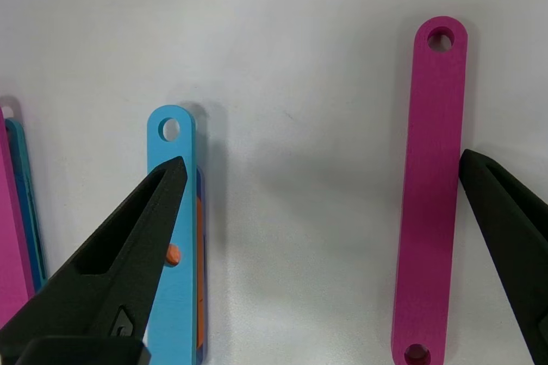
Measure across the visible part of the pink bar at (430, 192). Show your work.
Actual span ≈ 1.8 cm
Edges: (403, 190), (456, 194)
Span in the image = √((456 - 403)² + (194 - 190)²) = 53 px
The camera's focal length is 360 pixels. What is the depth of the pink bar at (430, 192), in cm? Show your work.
Depth = focal length · actual span / span in the image = 360 · 1.8 / 53 = 12.2 cm
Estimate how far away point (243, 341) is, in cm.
14.4
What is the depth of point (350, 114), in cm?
13.7
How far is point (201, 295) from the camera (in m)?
0.144
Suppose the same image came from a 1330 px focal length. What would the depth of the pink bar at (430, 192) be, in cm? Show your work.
Depth = focal length · actual span / span in the image = 1330 · 1.8 / 53 = 45.2 cm
